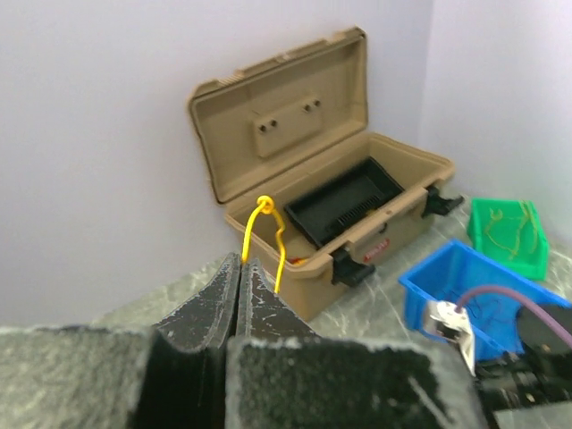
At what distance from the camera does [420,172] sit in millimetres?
890

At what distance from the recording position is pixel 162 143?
71.7cm

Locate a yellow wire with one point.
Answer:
[247, 234]

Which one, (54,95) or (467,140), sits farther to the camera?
(467,140)

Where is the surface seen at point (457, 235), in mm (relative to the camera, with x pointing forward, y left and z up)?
(904, -389, -48)

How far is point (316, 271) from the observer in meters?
0.634

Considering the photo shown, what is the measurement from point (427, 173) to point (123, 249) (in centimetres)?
67.5

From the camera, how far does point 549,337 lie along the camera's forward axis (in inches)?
14.98

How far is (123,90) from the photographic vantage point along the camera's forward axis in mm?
633

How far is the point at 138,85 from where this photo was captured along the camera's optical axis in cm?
64.2

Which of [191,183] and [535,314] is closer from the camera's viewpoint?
[535,314]

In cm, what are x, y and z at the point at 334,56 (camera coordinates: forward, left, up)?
(84.2, -10.4, 34.1)

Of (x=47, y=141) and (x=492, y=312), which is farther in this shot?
(x=492, y=312)

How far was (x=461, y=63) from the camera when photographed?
0.921 meters

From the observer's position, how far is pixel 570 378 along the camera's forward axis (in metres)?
0.392

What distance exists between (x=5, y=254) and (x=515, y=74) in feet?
3.474

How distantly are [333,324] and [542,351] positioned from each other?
0.411 meters

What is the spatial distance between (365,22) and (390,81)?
0.571 ft
